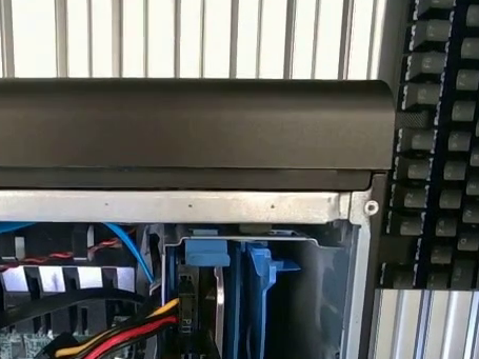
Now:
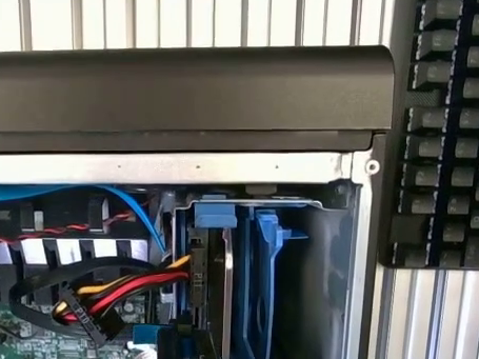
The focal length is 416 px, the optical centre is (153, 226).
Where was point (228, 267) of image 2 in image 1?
[220, 302]
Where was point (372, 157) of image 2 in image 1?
[371, 197]
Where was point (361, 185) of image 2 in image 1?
[359, 226]
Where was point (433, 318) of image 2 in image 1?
[418, 337]
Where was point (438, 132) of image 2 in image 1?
[426, 153]
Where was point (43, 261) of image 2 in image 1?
[24, 288]
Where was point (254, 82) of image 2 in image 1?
[250, 118]
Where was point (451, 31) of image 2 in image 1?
[440, 53]
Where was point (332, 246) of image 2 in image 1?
[325, 278]
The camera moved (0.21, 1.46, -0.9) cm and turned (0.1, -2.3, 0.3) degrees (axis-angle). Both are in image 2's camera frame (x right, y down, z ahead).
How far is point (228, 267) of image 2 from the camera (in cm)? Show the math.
Match in image 1: (220, 302)
Lens distortion: small
Corrected for the turn = (220, 302) rotated by (-0.1, 2.3, -0.3) degrees = (238, 303)
Parallax in y = 303 − 267 = 36 px
Pixels from centre = 303 − 226 = 77 px
Depth = (focal length × move down − pixels from centre × move ahead) ÷ parallax = (416 × 1.46 − 77 × (-0.9)) ÷ 36 = (607.36 − (-69.3)) ÷ 36 = 676.66 ÷ 36 = 18.8 cm
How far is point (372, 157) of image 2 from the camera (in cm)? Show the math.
Match in image 1: (371, 197)
Lens distortion: small
Corrected for the turn = (371, 197) rotated by (-0.1, 2.3, -0.3) degrees = (393, 196)
Parallax in y = 196 − 157 = 39 px
Pixels from centre = 196 − 226 = -30 px
Depth = (focal length × move down − pixels from centre × move ahead) ÷ parallax = (416 × 1.46 − (-30) × (-0.9)) ÷ 39 = (607.36 − 27) ÷ 39 = 580.36 ÷ 39 = 14.9 cm
